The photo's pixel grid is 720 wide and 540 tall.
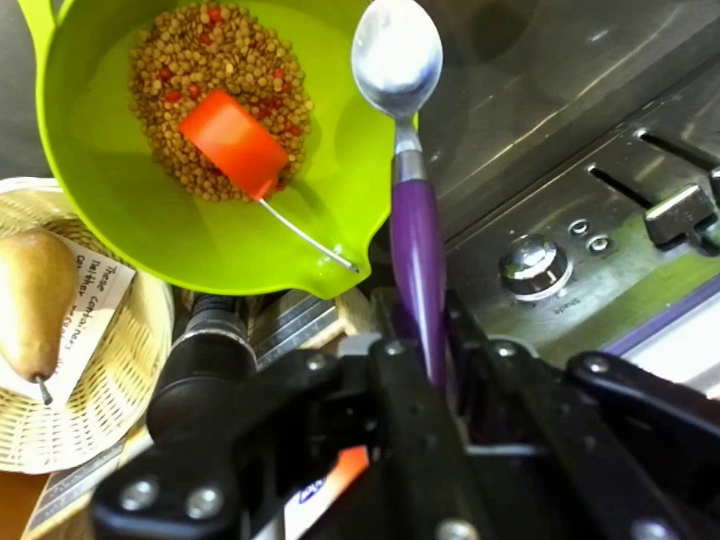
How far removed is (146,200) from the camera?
1.049ft

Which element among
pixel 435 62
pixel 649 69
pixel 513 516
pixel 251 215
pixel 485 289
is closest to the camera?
pixel 513 516

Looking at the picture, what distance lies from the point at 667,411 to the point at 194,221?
0.289 metres

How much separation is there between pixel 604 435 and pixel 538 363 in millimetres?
33

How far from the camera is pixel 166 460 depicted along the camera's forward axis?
87 mm

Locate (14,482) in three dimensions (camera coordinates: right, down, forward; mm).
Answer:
(-258, 159, 395)

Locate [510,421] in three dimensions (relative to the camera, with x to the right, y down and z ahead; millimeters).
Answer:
(29, 29, 108)

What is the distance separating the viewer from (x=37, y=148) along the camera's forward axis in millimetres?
347

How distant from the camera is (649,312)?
10.32 inches

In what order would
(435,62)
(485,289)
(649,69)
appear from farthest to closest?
(649,69) > (485,289) > (435,62)

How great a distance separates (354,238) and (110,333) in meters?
0.210

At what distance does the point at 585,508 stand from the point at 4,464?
0.434 meters

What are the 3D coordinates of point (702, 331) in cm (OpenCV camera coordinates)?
(14.7, 2.7, 24.9)

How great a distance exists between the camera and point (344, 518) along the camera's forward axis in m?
0.081

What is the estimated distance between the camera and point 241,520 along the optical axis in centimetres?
8.5

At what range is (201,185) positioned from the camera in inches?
13.74

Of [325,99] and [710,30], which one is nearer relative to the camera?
[325,99]

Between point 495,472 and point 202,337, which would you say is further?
point 202,337

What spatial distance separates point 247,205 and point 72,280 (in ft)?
0.397

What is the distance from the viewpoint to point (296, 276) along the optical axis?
31.6cm

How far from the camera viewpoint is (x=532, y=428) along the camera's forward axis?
98mm

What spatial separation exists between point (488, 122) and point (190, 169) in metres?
0.199

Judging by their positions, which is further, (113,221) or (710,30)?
(710,30)
